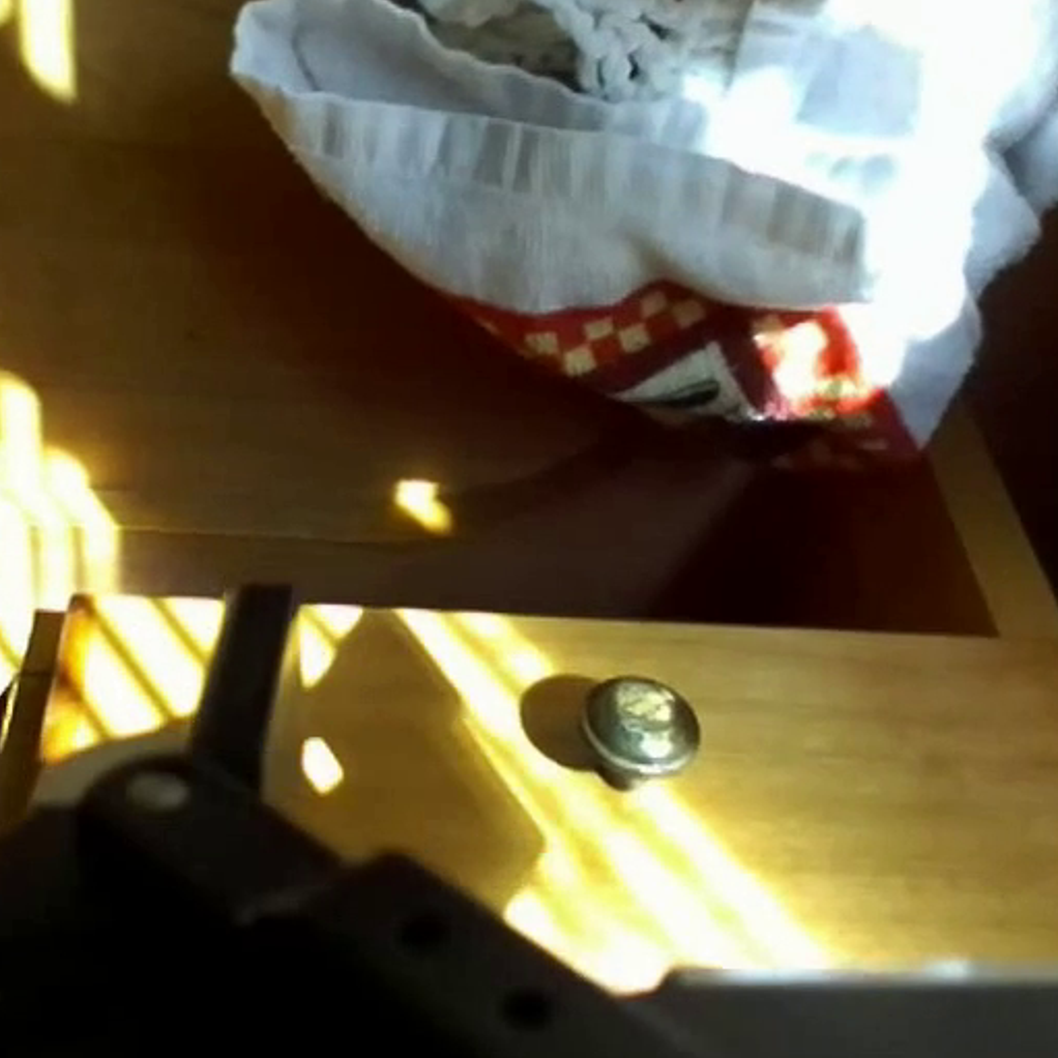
the white cloth at pixel 750,79 → the round metal knob at pixel 640,725 length (mm)	144
the round metal knob at pixel 640,725_width (mm)	21
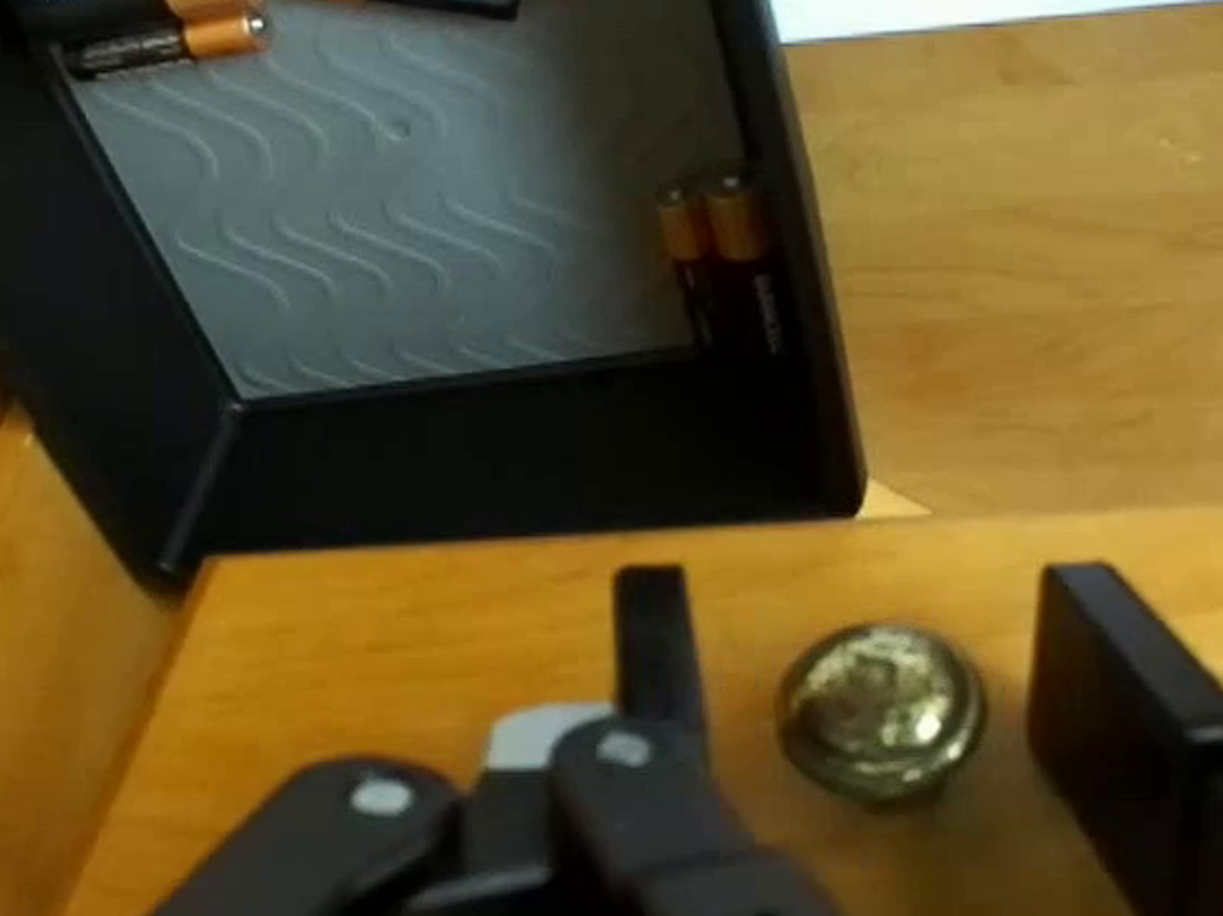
the brass knob at pixel 877,700_width (mm)	21
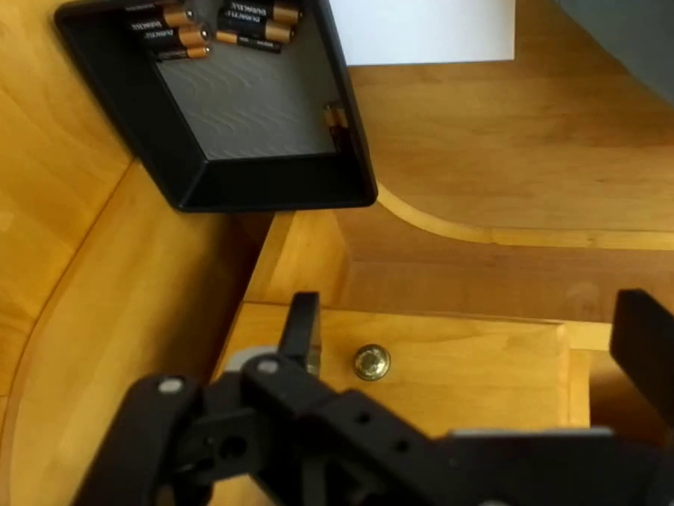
the shiny round metal knob at pixel 373,357_width (mm)	21
